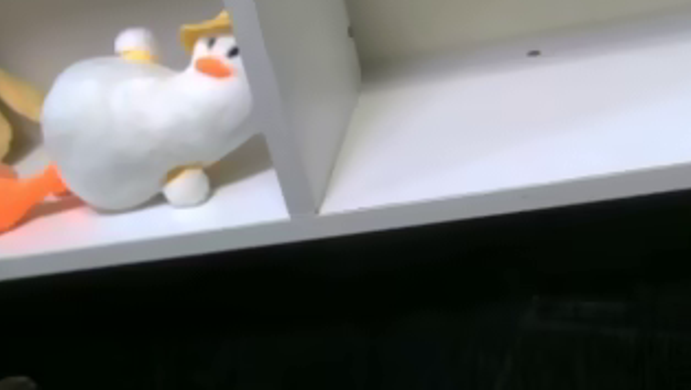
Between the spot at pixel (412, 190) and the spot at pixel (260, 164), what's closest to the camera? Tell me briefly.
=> The spot at pixel (412, 190) is nearer the lens.
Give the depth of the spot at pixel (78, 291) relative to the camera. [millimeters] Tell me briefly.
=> The depth is 481 millimeters.
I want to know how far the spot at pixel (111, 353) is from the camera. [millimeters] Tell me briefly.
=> Roughly 420 millimeters from the viewpoint.
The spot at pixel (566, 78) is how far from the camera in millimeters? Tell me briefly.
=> Estimated at 391 millimeters.
